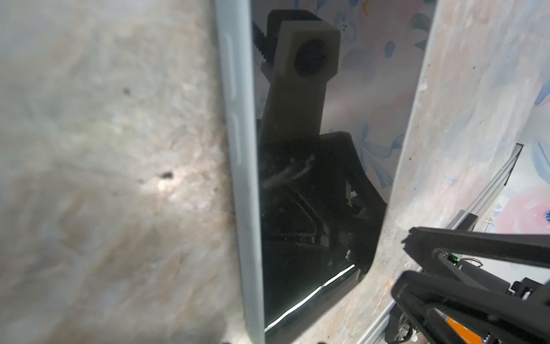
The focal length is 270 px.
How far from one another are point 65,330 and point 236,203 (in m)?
0.05

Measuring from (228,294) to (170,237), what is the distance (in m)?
0.03

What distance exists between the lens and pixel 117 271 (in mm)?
58

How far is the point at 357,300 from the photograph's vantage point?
0.568 feet

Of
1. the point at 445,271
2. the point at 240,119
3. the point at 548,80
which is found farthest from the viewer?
the point at 548,80

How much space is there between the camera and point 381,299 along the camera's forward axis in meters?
0.21

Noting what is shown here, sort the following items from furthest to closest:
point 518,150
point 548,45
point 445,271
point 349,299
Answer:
point 518,150 > point 548,45 > point 349,299 > point 445,271

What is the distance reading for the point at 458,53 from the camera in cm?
14.7

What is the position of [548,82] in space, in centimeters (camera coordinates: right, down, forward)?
(40.8, -12.2, 42.1)

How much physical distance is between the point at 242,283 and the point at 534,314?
97 mm

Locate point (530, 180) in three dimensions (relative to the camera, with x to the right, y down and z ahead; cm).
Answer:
(44.5, 1.6, 47.3)

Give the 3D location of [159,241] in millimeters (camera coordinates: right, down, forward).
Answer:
(-28, 16, 63)

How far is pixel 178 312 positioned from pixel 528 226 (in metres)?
0.66

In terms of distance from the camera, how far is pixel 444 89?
5.96 inches

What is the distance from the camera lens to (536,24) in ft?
0.77

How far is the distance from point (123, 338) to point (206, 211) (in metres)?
0.04

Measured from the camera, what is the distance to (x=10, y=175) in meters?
0.04

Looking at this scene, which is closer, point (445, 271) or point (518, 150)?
point (445, 271)

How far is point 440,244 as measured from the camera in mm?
129

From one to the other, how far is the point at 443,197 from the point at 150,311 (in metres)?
0.24

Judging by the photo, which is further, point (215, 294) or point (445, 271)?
point (445, 271)

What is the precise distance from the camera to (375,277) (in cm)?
18.2

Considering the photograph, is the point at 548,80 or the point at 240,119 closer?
the point at 240,119
